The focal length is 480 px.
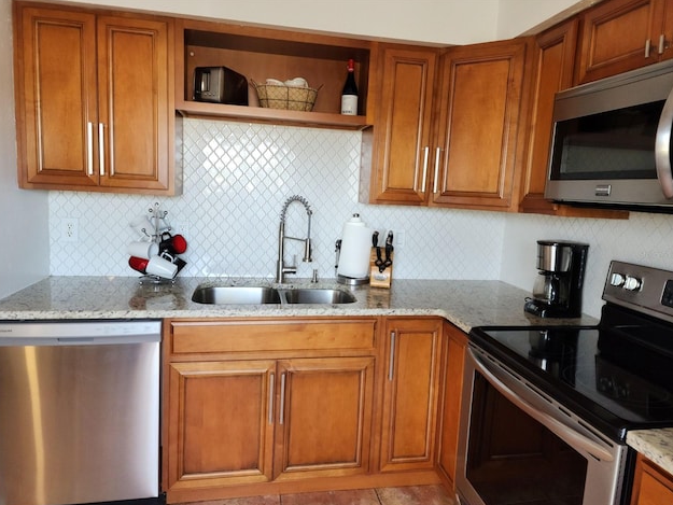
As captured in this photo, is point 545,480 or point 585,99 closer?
point 545,480

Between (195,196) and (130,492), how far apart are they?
1.40 m

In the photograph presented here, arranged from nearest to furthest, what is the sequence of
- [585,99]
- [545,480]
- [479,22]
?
[545,480] → [585,99] → [479,22]

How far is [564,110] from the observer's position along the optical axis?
5.75ft

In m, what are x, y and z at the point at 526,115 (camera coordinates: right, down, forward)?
(0.85, -0.62, 2.15)

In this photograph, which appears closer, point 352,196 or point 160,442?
point 160,442

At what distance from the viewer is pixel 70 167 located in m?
2.11

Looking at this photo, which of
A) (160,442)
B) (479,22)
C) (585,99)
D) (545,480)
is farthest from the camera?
(479,22)

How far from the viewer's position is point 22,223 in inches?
82.5

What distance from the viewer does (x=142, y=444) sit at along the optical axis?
6.35 ft

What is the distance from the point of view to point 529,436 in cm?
148

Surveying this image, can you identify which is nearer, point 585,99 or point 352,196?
point 585,99

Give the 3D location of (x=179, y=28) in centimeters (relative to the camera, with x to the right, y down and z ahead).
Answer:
(-70, -99, 211)

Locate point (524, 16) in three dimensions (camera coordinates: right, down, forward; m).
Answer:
(0.84, -1.06, 2.14)

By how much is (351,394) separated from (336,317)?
374mm

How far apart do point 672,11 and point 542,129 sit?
667mm

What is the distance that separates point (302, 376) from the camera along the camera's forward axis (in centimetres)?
207

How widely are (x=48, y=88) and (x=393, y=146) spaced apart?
1.56 meters

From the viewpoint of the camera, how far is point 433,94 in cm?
235

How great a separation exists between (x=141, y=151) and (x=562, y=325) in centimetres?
198

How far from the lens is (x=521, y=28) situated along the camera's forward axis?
216 cm

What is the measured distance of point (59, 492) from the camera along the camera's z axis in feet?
6.24

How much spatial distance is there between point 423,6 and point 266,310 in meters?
1.61
